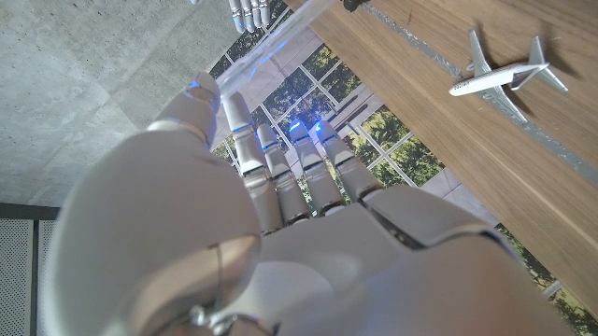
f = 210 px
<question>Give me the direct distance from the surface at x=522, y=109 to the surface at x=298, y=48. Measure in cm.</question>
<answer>70.9 cm</answer>
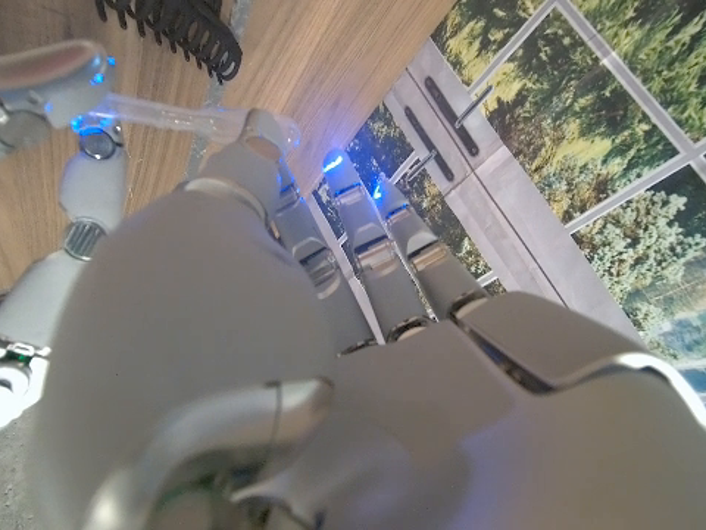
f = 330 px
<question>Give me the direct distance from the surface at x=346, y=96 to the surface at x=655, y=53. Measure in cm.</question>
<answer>32.7 cm</answer>
